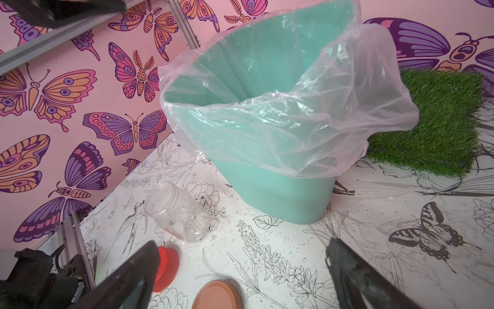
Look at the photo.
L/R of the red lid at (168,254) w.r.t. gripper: left
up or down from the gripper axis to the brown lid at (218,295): down
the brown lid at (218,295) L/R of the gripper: left
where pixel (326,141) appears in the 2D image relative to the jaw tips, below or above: above
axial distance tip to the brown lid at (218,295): 89mm
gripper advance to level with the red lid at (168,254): 160mm
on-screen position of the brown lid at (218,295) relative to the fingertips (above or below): below
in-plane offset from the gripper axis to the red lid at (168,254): 149mm to the left; 238mm down
